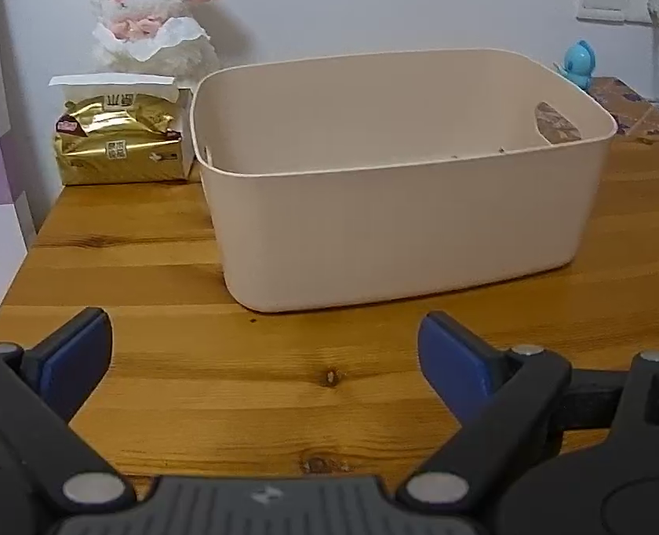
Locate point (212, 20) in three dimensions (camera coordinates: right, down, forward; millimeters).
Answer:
(-148, -313, 690)

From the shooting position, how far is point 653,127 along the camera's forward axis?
2.110 ft

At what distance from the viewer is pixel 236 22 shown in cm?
69.6

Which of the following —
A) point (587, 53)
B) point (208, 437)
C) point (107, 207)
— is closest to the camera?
point (208, 437)

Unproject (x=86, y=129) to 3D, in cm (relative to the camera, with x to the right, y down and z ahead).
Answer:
(-24.1, -13.4, 53.5)

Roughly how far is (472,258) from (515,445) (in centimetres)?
32.4

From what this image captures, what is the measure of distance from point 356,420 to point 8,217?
1.941 feet

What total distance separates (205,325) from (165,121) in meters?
0.238

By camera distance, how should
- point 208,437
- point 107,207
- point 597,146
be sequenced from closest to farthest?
point 208,437 → point 597,146 → point 107,207

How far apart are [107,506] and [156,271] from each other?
407 millimetres

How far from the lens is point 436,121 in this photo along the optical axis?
53.6 centimetres

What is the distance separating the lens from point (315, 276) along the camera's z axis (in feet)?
1.244

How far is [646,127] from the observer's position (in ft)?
2.111

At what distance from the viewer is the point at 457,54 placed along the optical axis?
19.85 inches

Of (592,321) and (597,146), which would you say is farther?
(592,321)

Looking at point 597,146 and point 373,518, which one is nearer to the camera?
point 373,518

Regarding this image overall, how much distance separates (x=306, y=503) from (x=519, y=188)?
12.87 inches

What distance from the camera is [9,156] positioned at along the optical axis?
676 millimetres

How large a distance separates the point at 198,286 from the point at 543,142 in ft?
1.048

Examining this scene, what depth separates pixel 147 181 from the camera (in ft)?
1.831

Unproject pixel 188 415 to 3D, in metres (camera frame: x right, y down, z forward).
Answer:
(-0.083, 0.091, 0.340)

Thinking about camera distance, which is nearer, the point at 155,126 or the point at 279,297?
the point at 279,297

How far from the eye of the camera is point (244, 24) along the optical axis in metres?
0.699
